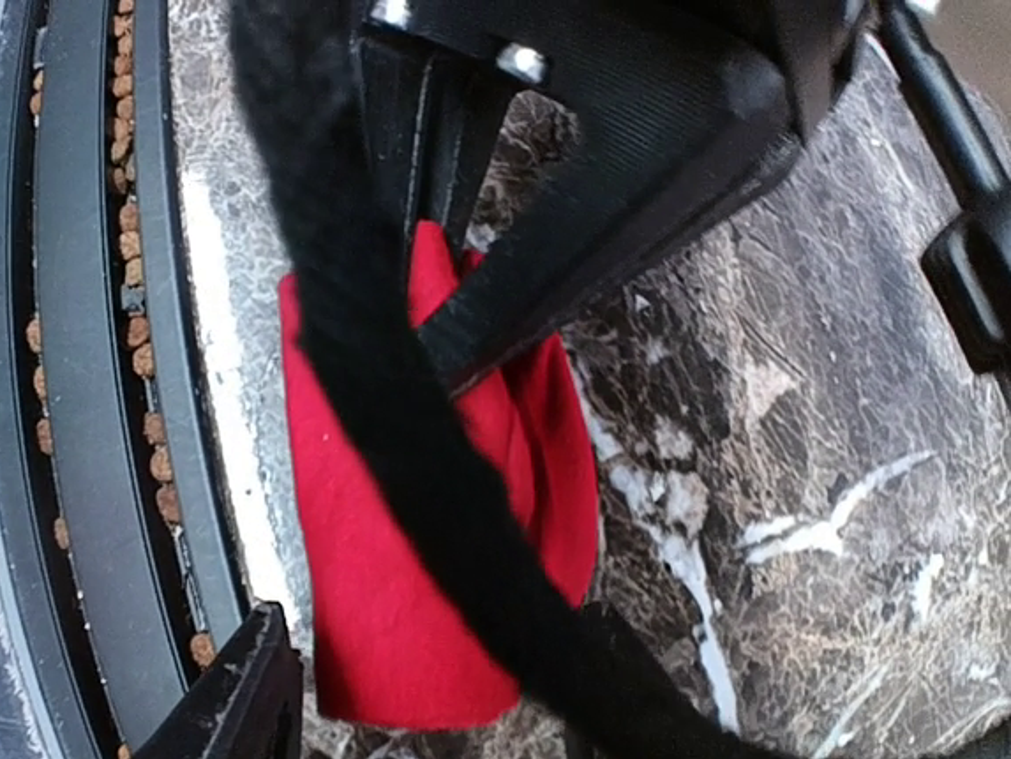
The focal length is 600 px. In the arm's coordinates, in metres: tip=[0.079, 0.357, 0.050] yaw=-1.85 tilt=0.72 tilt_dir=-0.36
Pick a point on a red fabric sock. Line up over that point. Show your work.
Red fabric sock: pixel (401, 662)
Going straight down, the gripper lands at: (433, 625)
Error right in the image: about -0.005 m
Error up in the image: about -0.005 m
Image right, in the arm's axes = (cos(yaw), sin(yaw)) = (cos(-1.85), sin(-1.85)) = (-0.276, -0.961)
Image up, in the arm's axes = (-sin(yaw), cos(yaw)) = (0.961, -0.276)
Move = error right * image right + error up * image up = -0.005 * (-0.276, -0.961) + (-0.005) * (0.961, -0.276) = (-0.003, 0.006) m
Target = tip + move = (0.079, 0.357) + (-0.003, 0.006) = (0.076, 0.363) m
Length of the move = sqrt((-0.003)^2 + 0.006^2) = 0.007 m
Lined up before the move (within 0.02 m)? 0.007 < 0.02, so yes
